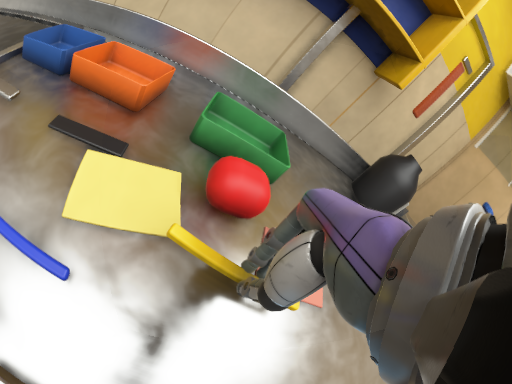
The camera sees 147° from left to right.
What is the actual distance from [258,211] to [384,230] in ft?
0.57

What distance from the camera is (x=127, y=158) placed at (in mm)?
200

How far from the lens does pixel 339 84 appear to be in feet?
2.69

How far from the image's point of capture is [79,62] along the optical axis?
6.63 inches

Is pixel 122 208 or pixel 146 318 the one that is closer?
pixel 146 318

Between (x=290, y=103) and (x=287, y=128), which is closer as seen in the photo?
(x=290, y=103)

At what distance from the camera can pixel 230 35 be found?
2.246 feet

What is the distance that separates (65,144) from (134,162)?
0.312 feet

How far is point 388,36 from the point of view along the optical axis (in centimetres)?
52.8

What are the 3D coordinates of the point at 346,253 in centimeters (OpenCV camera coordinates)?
(3.2, 2.2, 6.3)

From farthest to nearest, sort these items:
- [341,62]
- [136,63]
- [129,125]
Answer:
1. [341,62]
2. [136,63]
3. [129,125]

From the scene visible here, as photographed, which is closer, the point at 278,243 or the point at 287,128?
the point at 278,243

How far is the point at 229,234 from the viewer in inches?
9.08

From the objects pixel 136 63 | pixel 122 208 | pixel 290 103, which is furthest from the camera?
pixel 290 103

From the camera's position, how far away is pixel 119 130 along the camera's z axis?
212mm

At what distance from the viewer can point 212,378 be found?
0.387 feet

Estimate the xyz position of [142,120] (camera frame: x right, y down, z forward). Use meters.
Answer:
(-0.166, -0.105, 0.247)

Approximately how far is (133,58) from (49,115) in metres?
0.20

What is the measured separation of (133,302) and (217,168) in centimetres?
15.9

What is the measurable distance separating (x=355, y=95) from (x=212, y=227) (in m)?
0.99

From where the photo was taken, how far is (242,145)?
283 millimetres

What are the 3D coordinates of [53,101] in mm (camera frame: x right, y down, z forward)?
(-286, -128, 155)

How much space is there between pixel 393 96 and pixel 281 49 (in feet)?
2.11
